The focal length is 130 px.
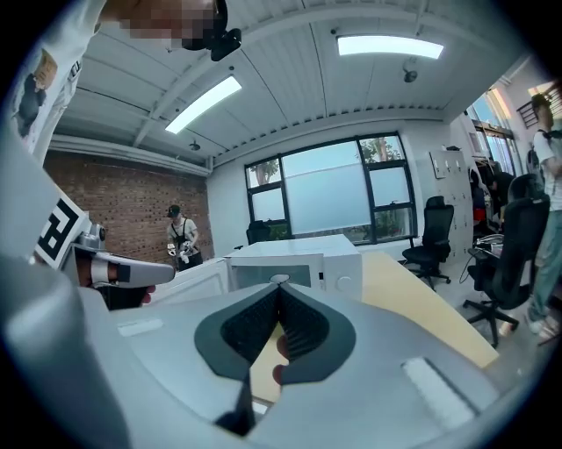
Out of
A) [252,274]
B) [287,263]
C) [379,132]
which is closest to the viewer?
[287,263]

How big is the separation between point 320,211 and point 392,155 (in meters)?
1.902

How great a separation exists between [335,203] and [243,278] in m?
2.395

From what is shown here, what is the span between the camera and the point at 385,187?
6.999 feet

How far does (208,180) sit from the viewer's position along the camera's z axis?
3299mm

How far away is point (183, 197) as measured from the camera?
264.1 centimetres

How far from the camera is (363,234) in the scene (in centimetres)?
233.0

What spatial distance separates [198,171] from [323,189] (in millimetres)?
2886

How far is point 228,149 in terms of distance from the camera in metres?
2.815

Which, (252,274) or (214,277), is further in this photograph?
(252,274)

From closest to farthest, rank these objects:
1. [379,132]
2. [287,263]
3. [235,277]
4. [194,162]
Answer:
[287,263], [235,277], [379,132], [194,162]

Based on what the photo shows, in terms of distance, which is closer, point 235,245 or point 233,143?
point 233,143

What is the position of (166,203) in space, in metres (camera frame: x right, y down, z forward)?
(-2.414, -0.389, 2.251)

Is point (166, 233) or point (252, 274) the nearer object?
point (252, 274)

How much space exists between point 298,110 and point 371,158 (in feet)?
5.428

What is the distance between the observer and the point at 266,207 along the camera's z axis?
3059mm

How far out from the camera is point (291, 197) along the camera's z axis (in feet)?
9.222

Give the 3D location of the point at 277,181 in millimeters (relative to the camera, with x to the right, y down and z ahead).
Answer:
(-107, -917, 2922)

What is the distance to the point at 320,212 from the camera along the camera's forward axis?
2599mm

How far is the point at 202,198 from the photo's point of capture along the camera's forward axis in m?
3.165

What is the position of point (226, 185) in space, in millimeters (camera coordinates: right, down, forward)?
(-1396, -907, 3125)

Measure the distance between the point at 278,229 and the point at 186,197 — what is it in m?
2.319

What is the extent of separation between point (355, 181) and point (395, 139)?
1327 millimetres
